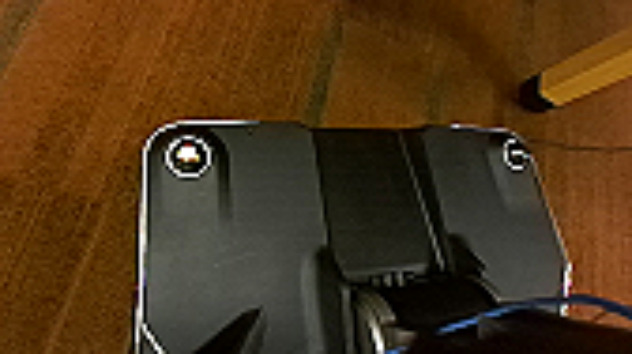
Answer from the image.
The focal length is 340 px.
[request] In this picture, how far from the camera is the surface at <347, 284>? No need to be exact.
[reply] 41 centimeters
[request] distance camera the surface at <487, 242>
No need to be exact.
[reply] 53 centimeters
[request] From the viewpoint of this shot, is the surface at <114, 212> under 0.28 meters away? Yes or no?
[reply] no
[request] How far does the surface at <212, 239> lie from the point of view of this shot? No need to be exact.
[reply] 42 centimeters
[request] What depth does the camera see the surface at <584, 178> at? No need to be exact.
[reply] 109 centimeters
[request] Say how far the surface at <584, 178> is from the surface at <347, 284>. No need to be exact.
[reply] 107 centimeters
